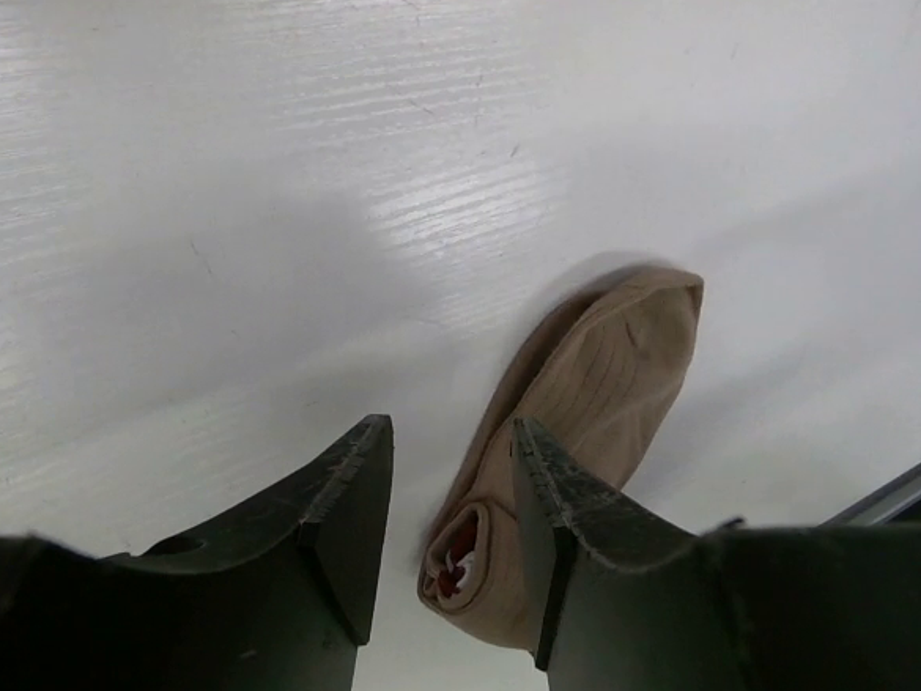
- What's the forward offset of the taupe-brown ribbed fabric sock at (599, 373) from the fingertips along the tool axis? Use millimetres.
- 50 mm.
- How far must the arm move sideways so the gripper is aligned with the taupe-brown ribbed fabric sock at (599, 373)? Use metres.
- Right: 0.049 m.
